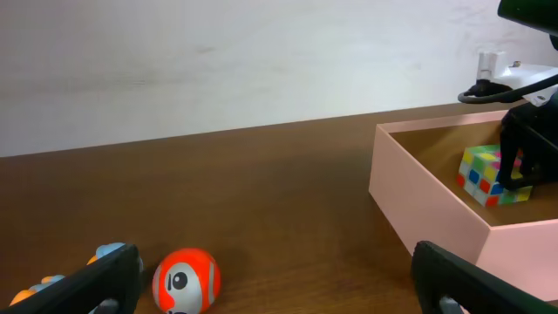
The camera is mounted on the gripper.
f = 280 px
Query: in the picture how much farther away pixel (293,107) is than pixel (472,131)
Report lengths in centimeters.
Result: 27.1 cm
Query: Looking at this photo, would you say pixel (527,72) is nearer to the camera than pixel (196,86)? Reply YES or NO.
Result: YES
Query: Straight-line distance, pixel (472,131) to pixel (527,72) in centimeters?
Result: 10.1 cm
